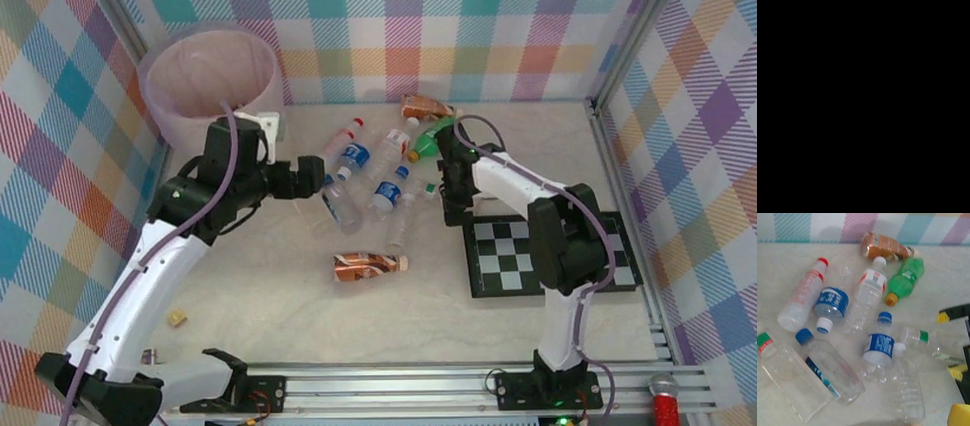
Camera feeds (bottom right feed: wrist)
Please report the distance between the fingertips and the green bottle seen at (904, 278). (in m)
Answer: 0.444 m.
